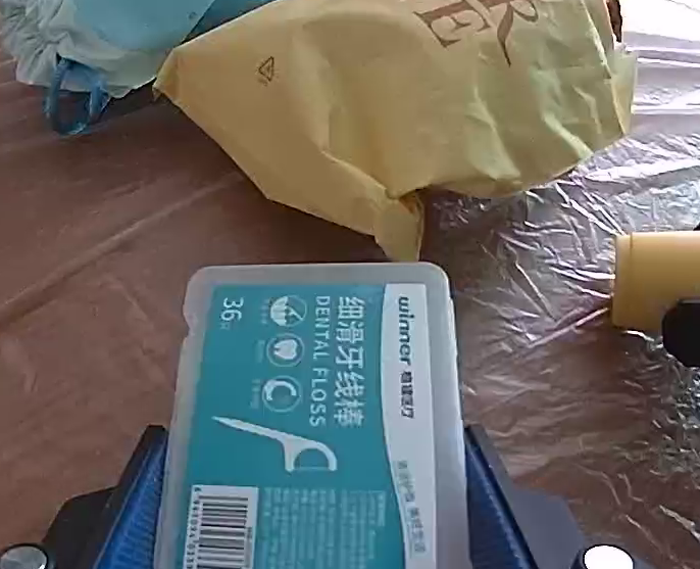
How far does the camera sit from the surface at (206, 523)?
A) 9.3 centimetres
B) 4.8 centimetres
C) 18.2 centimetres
A
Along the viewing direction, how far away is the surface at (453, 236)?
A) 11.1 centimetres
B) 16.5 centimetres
B
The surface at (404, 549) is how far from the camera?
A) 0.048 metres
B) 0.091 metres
B
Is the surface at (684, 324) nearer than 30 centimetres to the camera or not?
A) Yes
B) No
A
